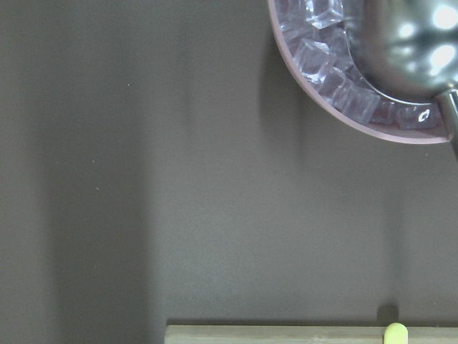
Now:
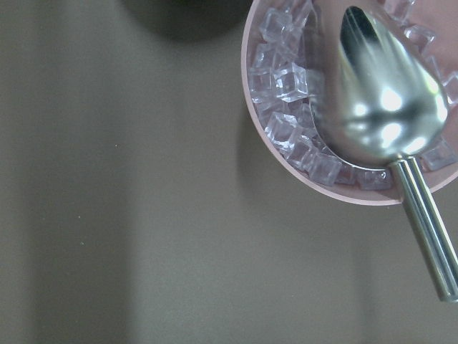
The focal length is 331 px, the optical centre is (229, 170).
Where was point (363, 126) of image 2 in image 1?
[410, 49]
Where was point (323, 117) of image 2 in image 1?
[360, 42]
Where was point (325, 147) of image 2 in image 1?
[362, 78]
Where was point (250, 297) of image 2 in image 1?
[272, 247]
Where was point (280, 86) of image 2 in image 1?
[310, 9]
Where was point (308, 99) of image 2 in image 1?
[343, 23]
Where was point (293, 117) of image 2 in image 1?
[325, 45]
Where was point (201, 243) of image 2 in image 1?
[220, 190]
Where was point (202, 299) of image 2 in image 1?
[222, 247]
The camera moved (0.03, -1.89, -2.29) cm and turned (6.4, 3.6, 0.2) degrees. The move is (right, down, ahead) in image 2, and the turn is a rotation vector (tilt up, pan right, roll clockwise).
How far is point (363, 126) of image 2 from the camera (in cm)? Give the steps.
In image 1: (410, 49)
Lens distortion: small
With the camera's turn undone = (410, 49) rotated by (-6.4, -3.6, -0.2) degrees = (378, 92)
Shift in y = 92 - 126 = -34 px
Pixels from centre = 92 - 170 = -78 px
Depth = (focal length · move down - pixels from centre · move ahead) / shift = (331 · (-1.89) - (-78) · (-2.29)) / (-34) = (-625.59 - 178.62) / (-34) = -804.21 / (-34) = 23.7 cm
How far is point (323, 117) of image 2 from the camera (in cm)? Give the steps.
In image 1: (360, 42)
Lens distortion: small
With the camera's turn undone = (360, 42) rotated by (-6.4, -3.6, -0.2) degrees = (332, 85)
Shift in y = 85 - 117 = -32 px
Pixels from centre = 85 - 170 = -85 px
Depth = (focal length · move down - pixels from centre · move ahead) / shift = (331 · (-1.89) - (-85) · (-2.29)) / (-32) = (-625.59 - 194.65) / (-32) = -820.24 / (-32) = 25.6 cm
